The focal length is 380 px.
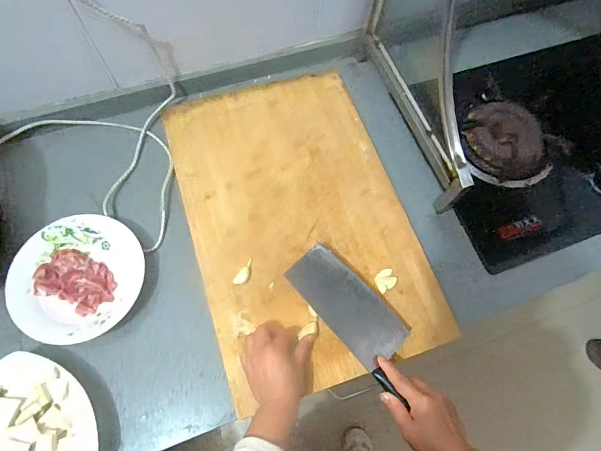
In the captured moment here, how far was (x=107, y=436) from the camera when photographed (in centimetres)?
52.4

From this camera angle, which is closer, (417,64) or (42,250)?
(42,250)

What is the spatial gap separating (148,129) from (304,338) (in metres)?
0.472

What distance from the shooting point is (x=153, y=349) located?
23.07 inches

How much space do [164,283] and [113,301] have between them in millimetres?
78

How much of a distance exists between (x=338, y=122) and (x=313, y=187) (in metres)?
0.147

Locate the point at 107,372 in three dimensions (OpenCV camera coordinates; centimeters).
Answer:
(-28.6, 21.7, 56.1)

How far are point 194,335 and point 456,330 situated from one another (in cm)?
40.9

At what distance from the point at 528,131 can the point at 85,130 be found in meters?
0.807

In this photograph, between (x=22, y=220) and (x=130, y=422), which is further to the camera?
(x=22, y=220)

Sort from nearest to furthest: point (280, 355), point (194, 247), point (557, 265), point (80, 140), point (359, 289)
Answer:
point (280, 355), point (359, 289), point (194, 247), point (80, 140), point (557, 265)

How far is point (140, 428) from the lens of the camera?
1.762 feet

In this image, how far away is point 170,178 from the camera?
669 mm

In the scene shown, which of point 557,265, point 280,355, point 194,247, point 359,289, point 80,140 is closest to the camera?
point 280,355

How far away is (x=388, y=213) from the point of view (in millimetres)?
646

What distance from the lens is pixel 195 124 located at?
0.698 metres

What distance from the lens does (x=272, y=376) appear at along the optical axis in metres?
0.490

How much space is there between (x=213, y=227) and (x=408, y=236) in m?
0.324

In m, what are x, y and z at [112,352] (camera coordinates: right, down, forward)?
(-0.284, 0.191, 0.573)

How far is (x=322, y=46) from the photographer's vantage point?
0.781 meters

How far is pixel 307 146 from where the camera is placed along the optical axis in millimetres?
685

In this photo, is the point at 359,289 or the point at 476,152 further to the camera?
the point at 476,152

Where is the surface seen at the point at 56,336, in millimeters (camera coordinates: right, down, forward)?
(-348, 159, 542)
